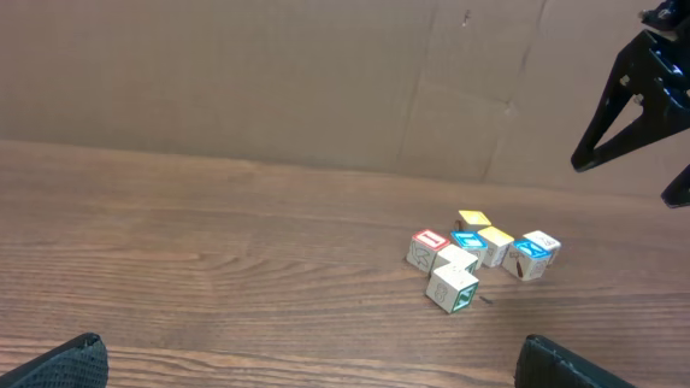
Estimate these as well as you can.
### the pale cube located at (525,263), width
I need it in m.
That'd be about 0.042 metres.

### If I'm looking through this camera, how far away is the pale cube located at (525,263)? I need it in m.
It's 0.408 metres away.

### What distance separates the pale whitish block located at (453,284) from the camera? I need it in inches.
Around 13.7 inches.

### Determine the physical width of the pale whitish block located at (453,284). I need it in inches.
My estimate is 1.6 inches.

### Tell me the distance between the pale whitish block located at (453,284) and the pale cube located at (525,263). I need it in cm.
roughly 11.6 centimetres

